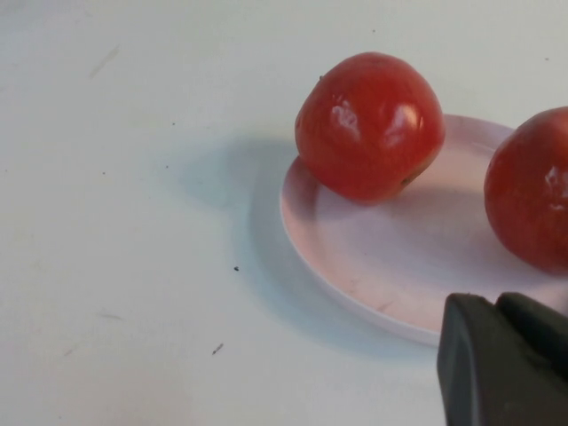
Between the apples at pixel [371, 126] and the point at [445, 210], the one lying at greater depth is the point at [445, 210].
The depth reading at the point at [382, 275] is 284 millimetres.
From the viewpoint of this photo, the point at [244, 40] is 506 millimetres away.
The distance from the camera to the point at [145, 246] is 305 millimetres.
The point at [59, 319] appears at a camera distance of 267 millimetres.
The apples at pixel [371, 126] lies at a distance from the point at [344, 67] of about 39 millimetres.
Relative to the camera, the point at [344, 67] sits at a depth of 288 millimetres.
